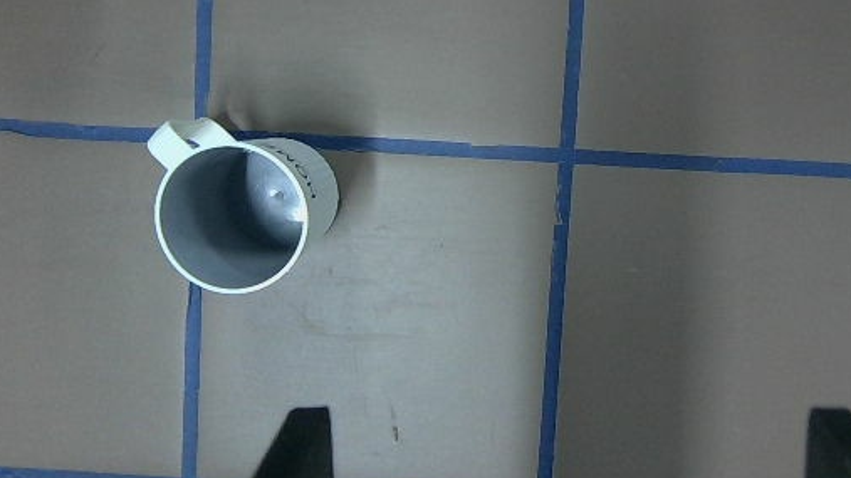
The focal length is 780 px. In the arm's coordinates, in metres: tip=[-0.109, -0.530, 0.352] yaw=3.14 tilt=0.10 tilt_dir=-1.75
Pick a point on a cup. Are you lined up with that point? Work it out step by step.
Cup: at (242, 207)
Spot straight below the gripper: (517, 224)
Offset right in the image ≈ -0.184 m
Offset up in the image ≈ 0.016 m
Image right, in the arm's axes = (cos(yaw), sin(yaw)) = (cos(3.14), sin(3.14)) = (-1.000, 0.002)
Image up, in the arm's axes = (-sin(yaw), cos(yaw)) = (-0.002, -1.000)
Move = offset right · image right + offset up · image up = -0.184 · (-1.000, 0.002) + 0.016 · (-0.002, -1.000) = (0.184, -0.016) m
Goal = tip + move = (-0.109, -0.530) + (0.184, -0.016) = (0.075, -0.546) m
Distance to move = √(0.184² + (-0.016)²) = 0.185 m
Lined up (within 0.02 m)? 0.185 ≥ 0.02, so no
